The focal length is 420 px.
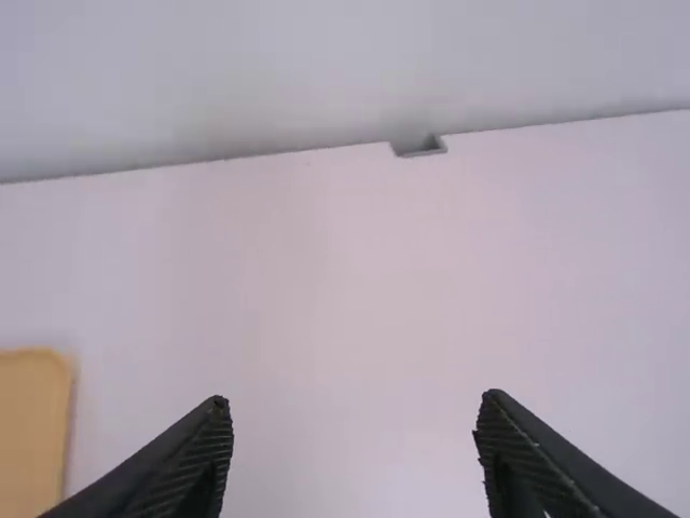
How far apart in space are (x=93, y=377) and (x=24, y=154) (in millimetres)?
258

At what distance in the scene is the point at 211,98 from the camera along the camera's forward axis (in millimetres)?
423

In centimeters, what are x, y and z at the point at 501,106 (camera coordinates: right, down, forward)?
(18.8, -20.0, 53.4)

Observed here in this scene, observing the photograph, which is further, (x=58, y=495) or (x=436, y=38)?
(x=436, y=38)

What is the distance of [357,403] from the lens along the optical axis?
31.9 centimetres

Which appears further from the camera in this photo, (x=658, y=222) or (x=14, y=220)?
(x=658, y=222)

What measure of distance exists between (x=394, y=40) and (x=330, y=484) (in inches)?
16.01

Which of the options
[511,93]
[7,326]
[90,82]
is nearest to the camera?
[7,326]

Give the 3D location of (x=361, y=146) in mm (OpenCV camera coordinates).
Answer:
(9, -137, 493)

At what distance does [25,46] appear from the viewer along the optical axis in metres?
0.34

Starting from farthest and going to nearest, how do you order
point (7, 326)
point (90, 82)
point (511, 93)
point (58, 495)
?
point (511, 93) → point (90, 82) → point (7, 326) → point (58, 495)

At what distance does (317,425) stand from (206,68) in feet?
1.11

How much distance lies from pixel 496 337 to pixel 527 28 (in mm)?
339

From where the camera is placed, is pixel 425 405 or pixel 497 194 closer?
pixel 425 405

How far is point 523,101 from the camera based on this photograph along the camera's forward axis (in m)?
0.54

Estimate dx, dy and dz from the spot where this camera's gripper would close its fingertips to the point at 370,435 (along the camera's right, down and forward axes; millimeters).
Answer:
(11, 91, 212)

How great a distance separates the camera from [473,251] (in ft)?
1.36

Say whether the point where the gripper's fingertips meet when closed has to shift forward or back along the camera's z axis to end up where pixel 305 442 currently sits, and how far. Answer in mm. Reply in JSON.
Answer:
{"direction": "forward", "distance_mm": 204}

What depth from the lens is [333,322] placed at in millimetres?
356

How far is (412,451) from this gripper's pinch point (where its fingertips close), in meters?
0.23

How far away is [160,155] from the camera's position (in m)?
0.46

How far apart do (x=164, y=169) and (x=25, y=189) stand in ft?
0.42

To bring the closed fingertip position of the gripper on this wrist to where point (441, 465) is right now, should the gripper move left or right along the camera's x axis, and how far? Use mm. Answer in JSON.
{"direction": "right", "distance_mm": 62}

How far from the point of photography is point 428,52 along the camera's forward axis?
1.469 feet

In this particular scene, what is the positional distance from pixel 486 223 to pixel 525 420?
1.265 feet

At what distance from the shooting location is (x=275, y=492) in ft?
0.92

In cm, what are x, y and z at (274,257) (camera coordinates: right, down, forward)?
(-7.4, -0.5, 38.9)
